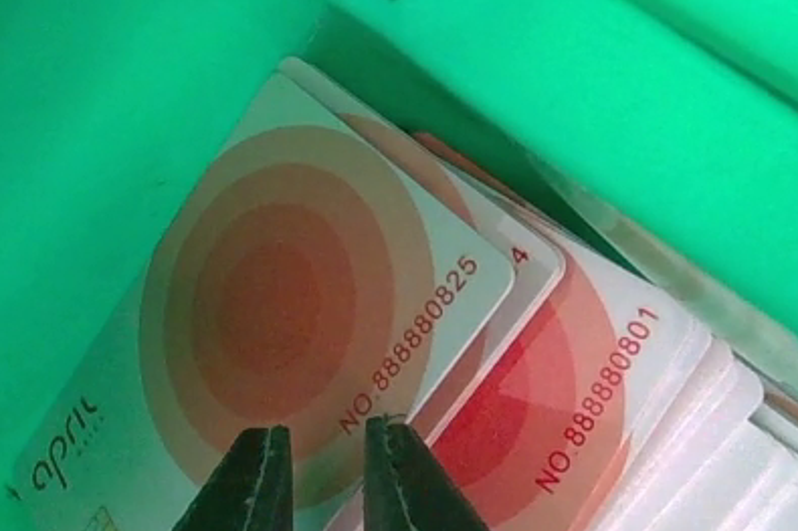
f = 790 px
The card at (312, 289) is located 0.02 m from the end effector's fingertips.
